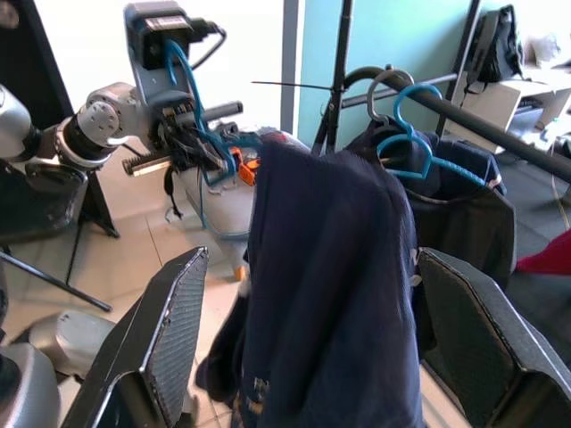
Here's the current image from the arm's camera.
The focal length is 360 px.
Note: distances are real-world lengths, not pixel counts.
distance between the spot at pixel (x=484, y=127) and the spot at pixel (x=10, y=23): 113 cm.
the spot at pixel (x=161, y=63) or the spot at pixel (x=58, y=336) nearer camera: The spot at pixel (x=161, y=63).
Euclidean the spot at pixel (x=484, y=386)–the spot at pixel (x=55, y=158): 46 cm.
depth to the spot at pixel (x=10, y=23): 92 cm.
the spot at pixel (x=55, y=158) observed depth: 41 cm.
farthest of the spot at pixel (x=140, y=323) and the spot at pixel (x=484, y=127): The spot at pixel (x=484, y=127).
distance the spot at pixel (x=140, y=323) to the spot at pixel (x=161, y=63): 26 cm.
